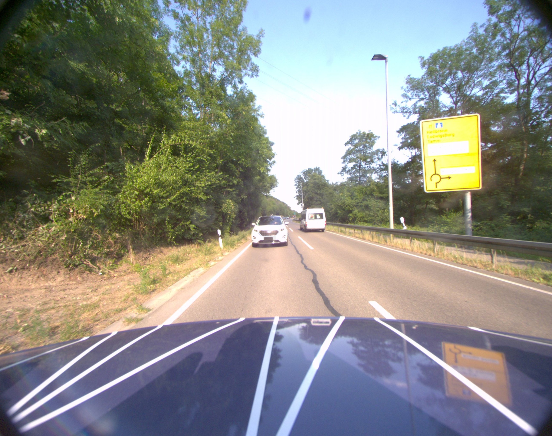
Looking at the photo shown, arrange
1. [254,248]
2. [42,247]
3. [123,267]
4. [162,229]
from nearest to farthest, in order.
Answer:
[42,247]
[123,267]
[162,229]
[254,248]

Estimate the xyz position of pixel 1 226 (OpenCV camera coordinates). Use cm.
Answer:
(-592, 15, 416)

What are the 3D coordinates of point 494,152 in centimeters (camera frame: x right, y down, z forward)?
(1603, -498, 1429)

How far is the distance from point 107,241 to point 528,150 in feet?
90.7

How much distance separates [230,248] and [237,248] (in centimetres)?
73

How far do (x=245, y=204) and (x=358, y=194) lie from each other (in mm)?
16386

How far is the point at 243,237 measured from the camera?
46.3ft

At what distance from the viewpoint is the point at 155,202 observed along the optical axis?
271 inches

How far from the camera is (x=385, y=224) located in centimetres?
2064

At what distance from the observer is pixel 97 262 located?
5.73 m

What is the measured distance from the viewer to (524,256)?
464cm

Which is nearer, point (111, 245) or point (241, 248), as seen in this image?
point (111, 245)

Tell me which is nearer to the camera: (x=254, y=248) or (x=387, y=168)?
(x=254, y=248)

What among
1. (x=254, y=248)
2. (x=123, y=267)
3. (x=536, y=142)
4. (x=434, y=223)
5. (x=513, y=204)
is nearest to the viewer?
(x=123, y=267)

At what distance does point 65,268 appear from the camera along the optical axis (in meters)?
4.58

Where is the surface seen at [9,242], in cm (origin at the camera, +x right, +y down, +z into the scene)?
(-585, 48, 424)

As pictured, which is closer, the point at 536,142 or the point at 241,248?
the point at 241,248

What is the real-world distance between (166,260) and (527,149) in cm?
2614

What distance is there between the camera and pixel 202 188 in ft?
31.4

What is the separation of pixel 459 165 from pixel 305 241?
8509 mm

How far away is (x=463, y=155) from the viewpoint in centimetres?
863

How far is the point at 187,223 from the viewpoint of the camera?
8.91 metres

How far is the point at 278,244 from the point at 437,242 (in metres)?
6.44
